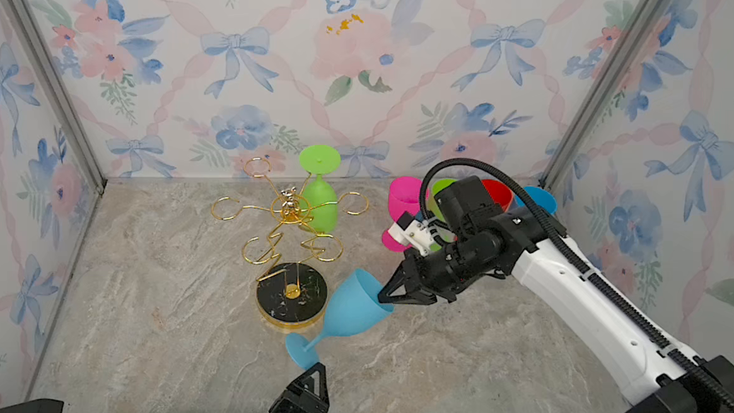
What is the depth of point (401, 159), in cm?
122.7
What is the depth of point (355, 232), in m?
1.134
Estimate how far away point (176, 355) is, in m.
0.936
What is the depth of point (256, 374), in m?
0.909
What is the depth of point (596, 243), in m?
1.082
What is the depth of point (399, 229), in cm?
75.0
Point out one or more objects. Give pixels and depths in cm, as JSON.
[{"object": "gold wire glass rack", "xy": [291, 290], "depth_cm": 99.9}]
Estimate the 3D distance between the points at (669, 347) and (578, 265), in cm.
10.8
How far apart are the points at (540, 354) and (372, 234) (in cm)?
43.1
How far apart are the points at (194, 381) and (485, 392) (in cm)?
55.2
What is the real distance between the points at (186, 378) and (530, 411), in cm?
64.6
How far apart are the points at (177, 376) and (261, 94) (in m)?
0.631
